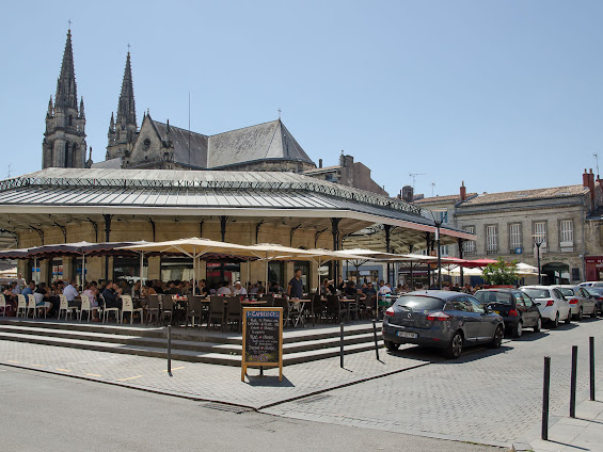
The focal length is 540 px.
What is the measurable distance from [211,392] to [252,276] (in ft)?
50.0

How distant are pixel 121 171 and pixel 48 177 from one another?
3.88 metres

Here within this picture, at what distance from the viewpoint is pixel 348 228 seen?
27.2m

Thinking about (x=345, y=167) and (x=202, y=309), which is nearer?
(x=202, y=309)

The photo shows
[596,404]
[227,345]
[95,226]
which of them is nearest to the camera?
[596,404]

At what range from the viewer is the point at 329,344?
12.4 metres

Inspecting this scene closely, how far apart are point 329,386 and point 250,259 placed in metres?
11.6

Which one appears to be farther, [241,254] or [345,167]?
[345,167]

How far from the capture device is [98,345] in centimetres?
1232

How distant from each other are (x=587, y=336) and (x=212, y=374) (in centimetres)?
1180

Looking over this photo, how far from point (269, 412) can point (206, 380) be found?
7.40 ft

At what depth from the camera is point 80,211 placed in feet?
64.3

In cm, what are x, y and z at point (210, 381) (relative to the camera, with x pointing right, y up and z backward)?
(-153, -261, -904)

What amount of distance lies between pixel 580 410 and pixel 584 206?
44079mm

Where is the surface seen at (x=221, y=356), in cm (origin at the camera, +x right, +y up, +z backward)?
(-159, -259, -1064)

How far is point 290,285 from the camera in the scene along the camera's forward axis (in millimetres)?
16122

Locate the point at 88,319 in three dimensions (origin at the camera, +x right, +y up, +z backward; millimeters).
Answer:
(-6082, -2660, -15216)

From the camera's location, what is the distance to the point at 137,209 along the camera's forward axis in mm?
19493

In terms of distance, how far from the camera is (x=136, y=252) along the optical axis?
17.3 m

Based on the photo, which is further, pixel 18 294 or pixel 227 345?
pixel 18 294

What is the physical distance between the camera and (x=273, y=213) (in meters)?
20.0

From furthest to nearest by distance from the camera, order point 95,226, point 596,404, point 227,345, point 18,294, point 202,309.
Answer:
1. point 95,226
2. point 18,294
3. point 202,309
4. point 227,345
5. point 596,404

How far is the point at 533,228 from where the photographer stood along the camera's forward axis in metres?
48.5
